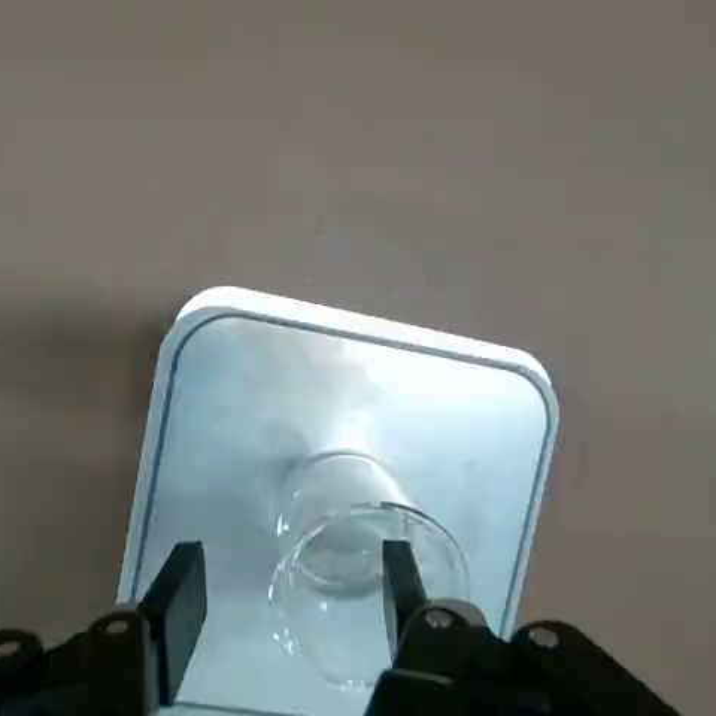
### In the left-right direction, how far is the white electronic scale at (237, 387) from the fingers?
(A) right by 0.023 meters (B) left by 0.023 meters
(B)

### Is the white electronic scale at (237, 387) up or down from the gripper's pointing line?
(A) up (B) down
(A)

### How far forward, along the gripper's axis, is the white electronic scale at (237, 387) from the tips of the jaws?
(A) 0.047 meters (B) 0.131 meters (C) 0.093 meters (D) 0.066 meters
(A)

